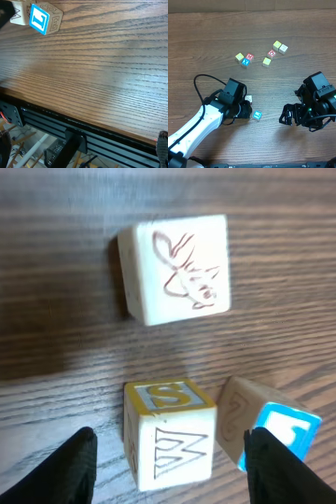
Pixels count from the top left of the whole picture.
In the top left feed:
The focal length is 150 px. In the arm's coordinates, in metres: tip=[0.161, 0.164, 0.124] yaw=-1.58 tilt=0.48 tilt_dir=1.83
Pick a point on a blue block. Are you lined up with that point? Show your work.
Blue block: at (40, 18)
Where the gripper would land: (130, 61)
Error right in the image ≈ -0.117 m
Error up in the image ≈ 0.049 m
Image right, in the arm's axes = (cos(yaw), sin(yaw)) = (cos(-1.58), sin(-1.58)) = (-0.009, -1.000)
Image up, in the arm's axes = (-sin(yaw), cos(yaw)) = (1.000, -0.009)
Move = error right × image right + error up × image up = -0.117 × (-0.009, -1.000) + 0.049 × (1.000, -0.009) = (0.050, 0.117) m
Target = tip + move = (0.161, 0.164) + (0.050, 0.117) = (0.211, 0.281) m
Distance to move = √(0.050² + 0.117²) = 0.127 m
Lined up (within 0.02 m)? 0.127 ≥ 0.02, so no
